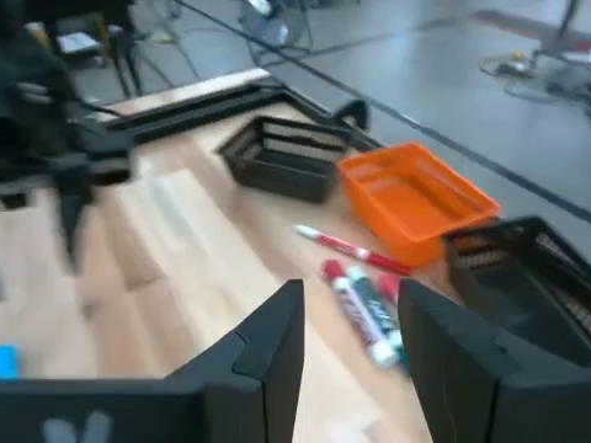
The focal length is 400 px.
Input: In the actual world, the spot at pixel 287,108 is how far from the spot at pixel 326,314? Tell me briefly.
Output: Close to 0.436 metres.
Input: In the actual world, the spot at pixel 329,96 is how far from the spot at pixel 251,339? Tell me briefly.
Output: Close to 2.859 metres.
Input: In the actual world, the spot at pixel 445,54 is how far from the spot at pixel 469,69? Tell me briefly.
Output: Close to 0.357 metres.
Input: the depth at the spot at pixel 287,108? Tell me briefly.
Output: It's about 0.703 metres away.
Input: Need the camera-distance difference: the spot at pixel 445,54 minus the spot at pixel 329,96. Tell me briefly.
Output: Around 0.529 metres, I think.
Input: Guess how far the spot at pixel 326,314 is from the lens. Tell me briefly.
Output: Around 0.376 metres.
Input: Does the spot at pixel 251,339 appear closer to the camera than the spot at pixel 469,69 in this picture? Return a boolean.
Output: True
